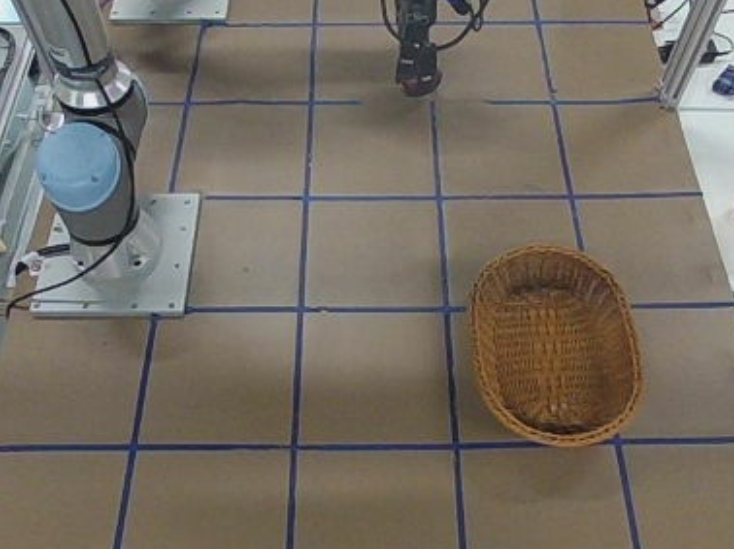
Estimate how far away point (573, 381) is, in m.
1.09
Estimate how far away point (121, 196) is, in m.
1.08
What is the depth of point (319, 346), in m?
1.15
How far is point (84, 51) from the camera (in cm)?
99.7
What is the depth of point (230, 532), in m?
1.00
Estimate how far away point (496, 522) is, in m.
1.00
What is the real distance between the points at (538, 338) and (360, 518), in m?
0.40
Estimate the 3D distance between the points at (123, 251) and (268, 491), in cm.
45.6
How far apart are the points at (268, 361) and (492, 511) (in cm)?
41.0
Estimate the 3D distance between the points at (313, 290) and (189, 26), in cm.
73.4
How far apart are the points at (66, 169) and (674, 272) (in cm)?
97.3
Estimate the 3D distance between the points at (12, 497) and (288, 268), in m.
0.55
